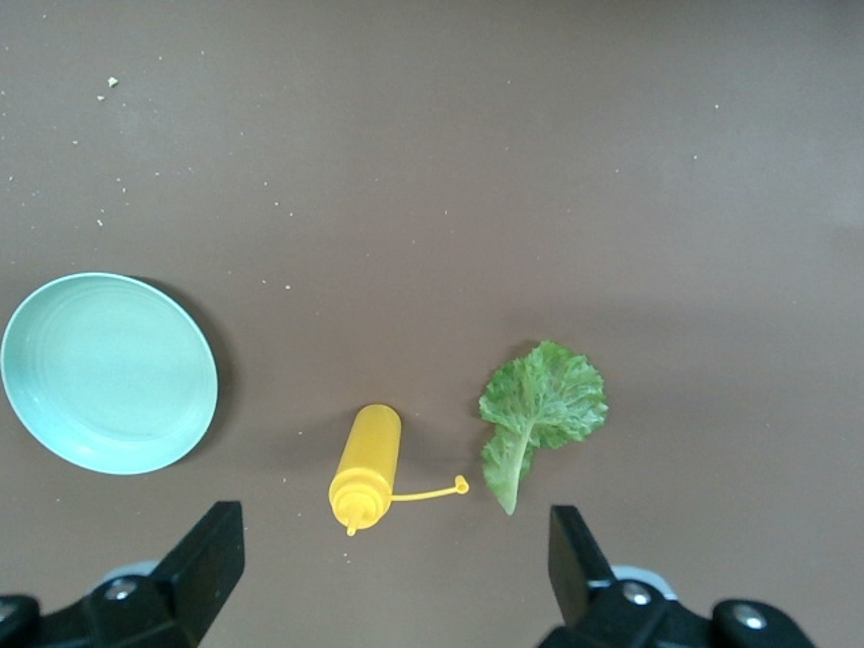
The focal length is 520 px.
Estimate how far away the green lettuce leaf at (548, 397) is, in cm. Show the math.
Real size ≈ 14.2 cm
Opposite edges: (484, 462), (586, 360)
Apparent size = √((586 - 484)² + (462 - 360)²) = 144 px
Depth = focal length · real size / apparent size = 520 · 14.2 / 144 = 51.3 cm
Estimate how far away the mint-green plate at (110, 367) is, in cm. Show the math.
Real size ≈ 19.9 cm
Opposite edges: (31, 295), (188, 452)
Apparent size = √((188 - 31)² + (452 - 295)²) = 222 px
Depth = focal length · real size / apparent size = 520 · 19.9 / 222 = 46.6 cm
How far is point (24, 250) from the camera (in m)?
0.482
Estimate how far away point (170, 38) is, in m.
0.443
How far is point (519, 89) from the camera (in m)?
0.459
